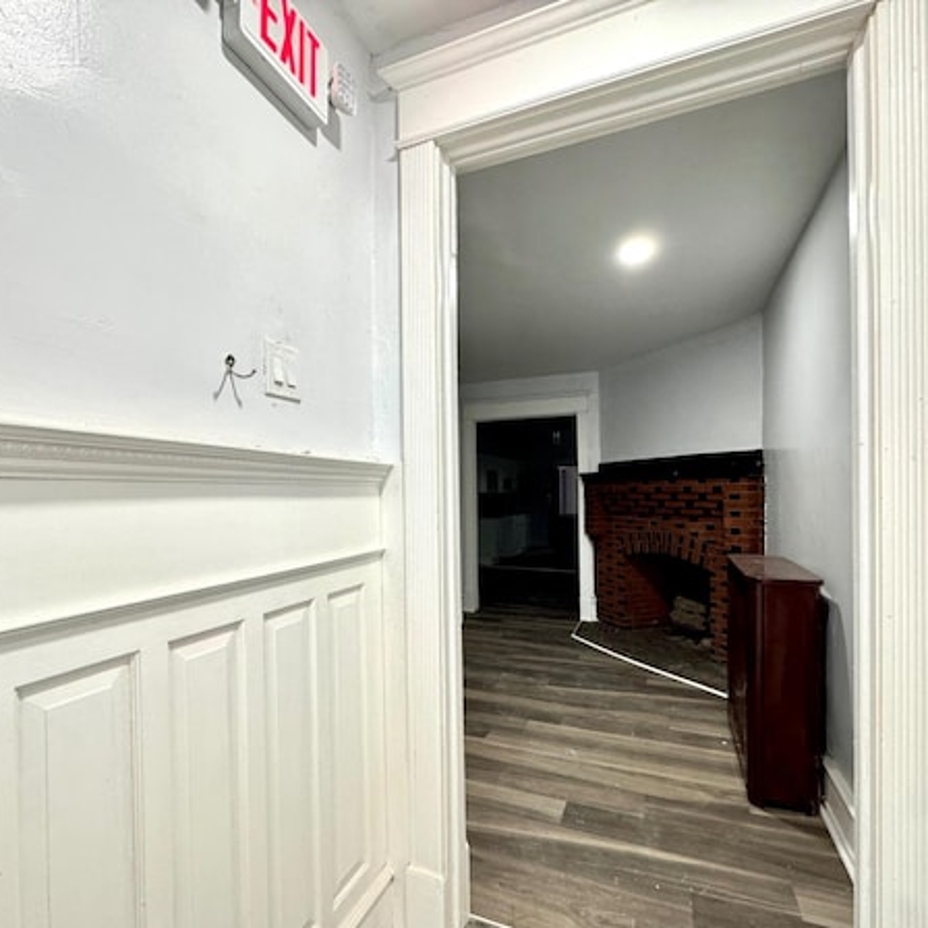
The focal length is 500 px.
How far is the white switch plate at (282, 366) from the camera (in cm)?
102.5
